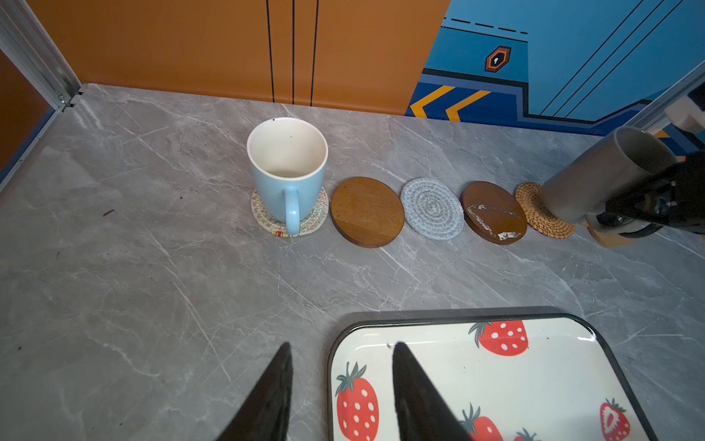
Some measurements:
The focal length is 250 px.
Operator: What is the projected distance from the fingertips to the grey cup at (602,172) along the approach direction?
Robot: 24.6 centimeters
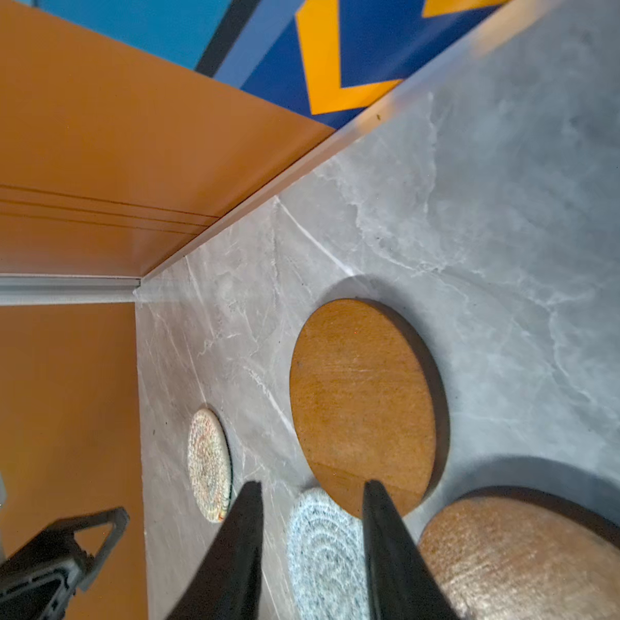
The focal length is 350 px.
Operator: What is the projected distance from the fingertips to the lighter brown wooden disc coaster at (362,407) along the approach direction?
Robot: 7.8 centimeters
